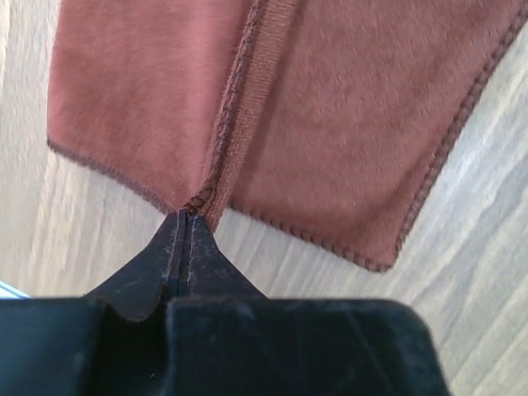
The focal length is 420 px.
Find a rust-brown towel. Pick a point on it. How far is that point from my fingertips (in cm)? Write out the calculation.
Where the fingertips would meet: pixel (188, 221), depth ≈ 14.9 cm
Rust-brown towel: pixel (288, 68), depth ≈ 16.8 cm
Forward = object depth - fingertip depth = 16.8 - 14.9 = 1.9 cm
Right of the fingertips ≈ 4.0 cm
Down from the fingertips ≈ -5.9 cm
Straight-line distance = √(forward² + right² + down²) = √(1.9² + 4.0² + (-5.9)²) = 7.4 cm
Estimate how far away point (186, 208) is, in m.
0.157
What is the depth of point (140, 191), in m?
0.199
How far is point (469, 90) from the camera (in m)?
0.153
